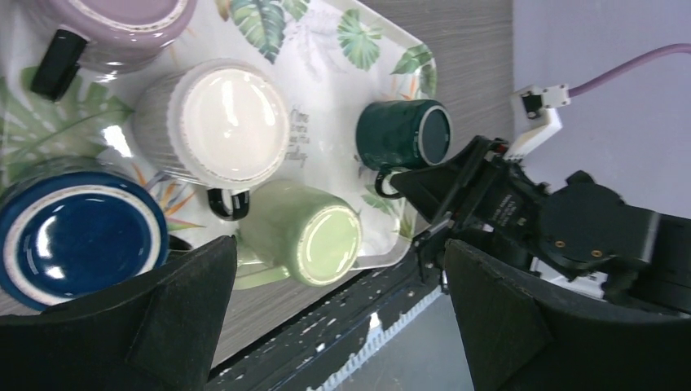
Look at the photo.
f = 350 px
Would moving the gripper 4.5 cm in its pointing direction leave it still before the purple mug at (111, 34)?
yes

The gripper must shift which way to line up with the blue mug at (85, 231), left or right?
Confirmed: left.

Would a move to the left bring the gripper in line with the white mug at (212, 125)?
yes

how far is the tray at (341, 60) away from the gripper tips
I need it in cm.
I estimate 30.3 cm.

Along the approach direction, how far is the blue mug at (85, 231) past the fingertips (cm)?
Estimated 2.6 cm.

